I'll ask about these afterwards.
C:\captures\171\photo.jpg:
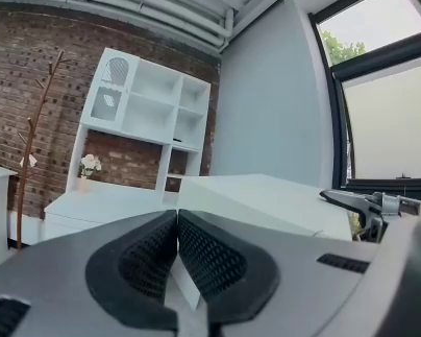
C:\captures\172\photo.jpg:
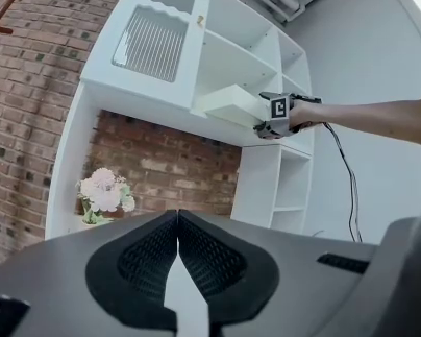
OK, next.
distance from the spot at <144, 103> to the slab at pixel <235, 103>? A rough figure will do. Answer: approx. 256 mm
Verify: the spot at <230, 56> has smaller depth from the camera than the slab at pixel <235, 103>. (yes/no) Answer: no
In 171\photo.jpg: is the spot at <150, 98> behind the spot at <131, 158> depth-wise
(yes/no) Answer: no
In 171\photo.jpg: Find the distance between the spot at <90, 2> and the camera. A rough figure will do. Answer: approx. 736 mm
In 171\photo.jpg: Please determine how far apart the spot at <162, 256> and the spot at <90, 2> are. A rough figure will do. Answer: approx. 2198 mm
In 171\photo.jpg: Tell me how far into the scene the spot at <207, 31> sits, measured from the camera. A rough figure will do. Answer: approx. 1434 mm
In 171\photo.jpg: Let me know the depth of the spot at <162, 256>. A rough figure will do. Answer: approx. 96 mm
